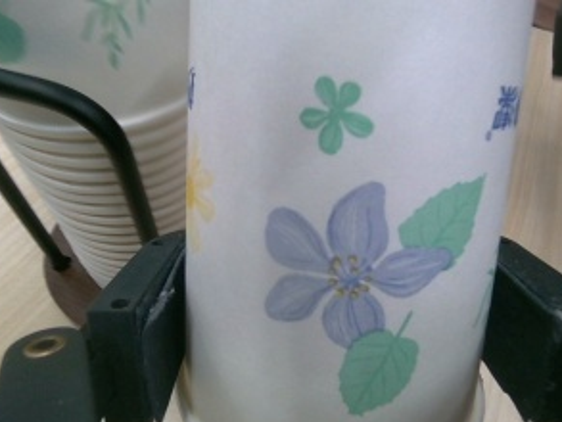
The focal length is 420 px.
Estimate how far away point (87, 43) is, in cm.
9.8
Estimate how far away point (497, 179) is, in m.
0.058
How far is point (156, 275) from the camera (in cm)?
7.2
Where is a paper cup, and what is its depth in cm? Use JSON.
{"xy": [357, 94], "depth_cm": 4.8}
